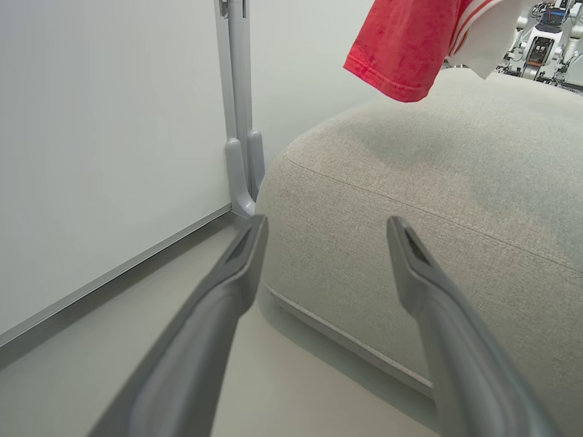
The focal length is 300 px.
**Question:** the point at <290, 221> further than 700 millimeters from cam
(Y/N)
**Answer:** N

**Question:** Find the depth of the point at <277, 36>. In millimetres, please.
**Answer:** 646 millimeters

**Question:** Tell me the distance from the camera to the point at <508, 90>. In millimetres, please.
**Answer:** 636 millimeters

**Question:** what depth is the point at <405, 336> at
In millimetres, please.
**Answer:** 344 millimeters

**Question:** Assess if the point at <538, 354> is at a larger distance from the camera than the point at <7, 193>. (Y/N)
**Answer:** N

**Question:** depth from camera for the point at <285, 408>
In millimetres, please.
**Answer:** 445 millimeters

